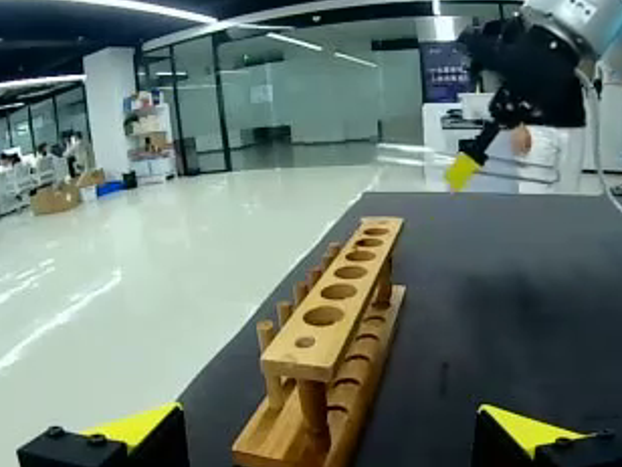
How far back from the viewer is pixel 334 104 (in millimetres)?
6037

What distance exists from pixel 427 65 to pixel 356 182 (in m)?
1.61

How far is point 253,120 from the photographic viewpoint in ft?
20.47

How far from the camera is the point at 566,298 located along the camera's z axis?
385 mm

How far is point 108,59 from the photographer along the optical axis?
5.75 m

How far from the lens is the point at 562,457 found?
6.0 centimetres

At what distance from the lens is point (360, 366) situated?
295 millimetres

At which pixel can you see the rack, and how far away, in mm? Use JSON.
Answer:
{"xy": [334, 350], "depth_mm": 205}

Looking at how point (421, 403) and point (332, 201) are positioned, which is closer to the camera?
point (421, 403)

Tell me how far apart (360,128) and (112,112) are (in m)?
3.86

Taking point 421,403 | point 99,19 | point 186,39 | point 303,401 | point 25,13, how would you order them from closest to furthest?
point 303,401 → point 421,403 → point 25,13 → point 99,19 → point 186,39

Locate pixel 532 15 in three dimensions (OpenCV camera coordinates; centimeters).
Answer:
(21.7, -22.5, 34.6)

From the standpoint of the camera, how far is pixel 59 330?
7.534 feet

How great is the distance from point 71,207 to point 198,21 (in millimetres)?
3273

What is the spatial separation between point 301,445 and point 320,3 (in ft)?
20.20

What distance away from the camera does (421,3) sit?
5.25 m

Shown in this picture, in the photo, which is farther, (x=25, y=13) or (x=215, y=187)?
(x=215, y=187)

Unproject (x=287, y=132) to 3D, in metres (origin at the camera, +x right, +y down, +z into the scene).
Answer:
(-0.358, -1.506, 6.232)
